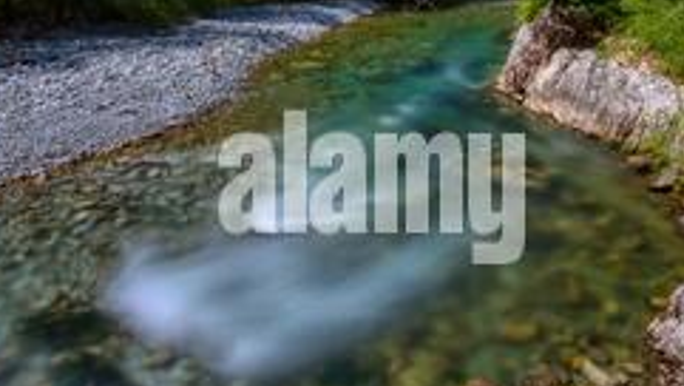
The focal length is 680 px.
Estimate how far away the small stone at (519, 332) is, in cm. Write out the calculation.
Endpoints: (500, 331), (539, 331)
Actual span ≈ 34.5 cm
Apparent span = 539 − 500 = 39 px
Distance = focal length × actual span ÷ apparent span = 680 × 34.5 ÷ 39 = 601.5 cm
